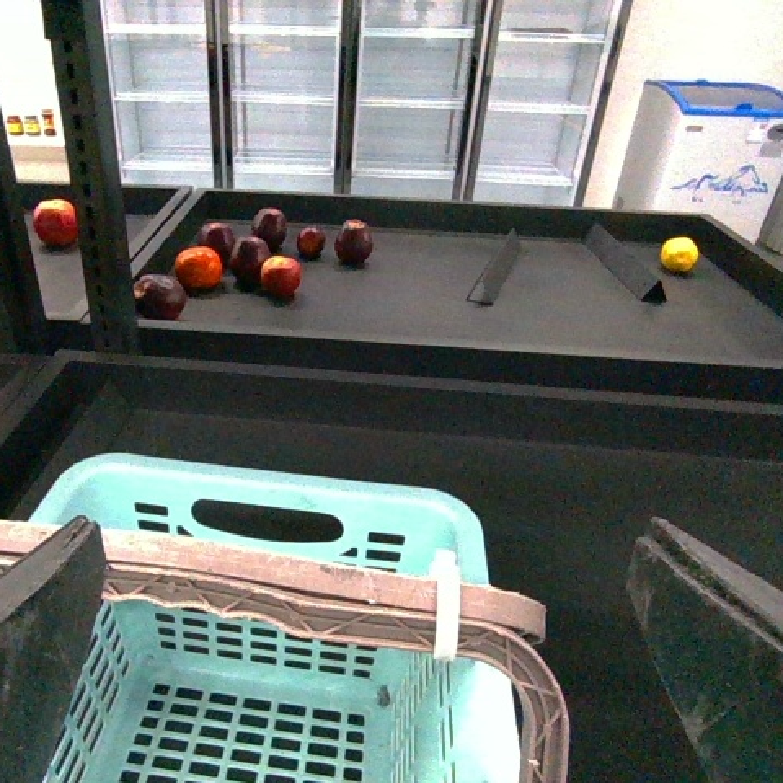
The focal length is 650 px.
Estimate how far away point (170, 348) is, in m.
0.944
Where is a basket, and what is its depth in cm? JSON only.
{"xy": [186, 694], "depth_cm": 51.7}
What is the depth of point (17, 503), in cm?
69.0
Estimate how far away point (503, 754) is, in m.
0.287
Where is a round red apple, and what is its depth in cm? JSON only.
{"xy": [281, 273], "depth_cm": 119.1}
